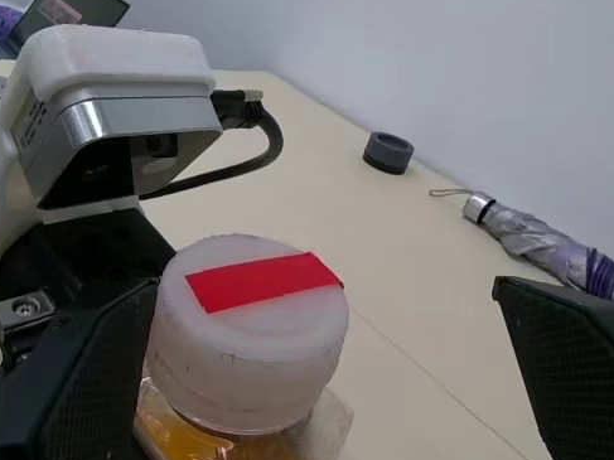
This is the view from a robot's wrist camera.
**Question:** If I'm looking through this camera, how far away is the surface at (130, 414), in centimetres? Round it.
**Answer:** 8cm

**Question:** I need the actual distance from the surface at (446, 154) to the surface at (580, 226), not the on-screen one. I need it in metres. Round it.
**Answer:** 0.20m

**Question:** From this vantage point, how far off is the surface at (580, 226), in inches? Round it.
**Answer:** 26in

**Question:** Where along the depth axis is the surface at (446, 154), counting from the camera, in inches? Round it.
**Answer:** 30in

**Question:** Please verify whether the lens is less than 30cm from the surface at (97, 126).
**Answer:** Yes

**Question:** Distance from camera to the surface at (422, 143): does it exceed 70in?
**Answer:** No

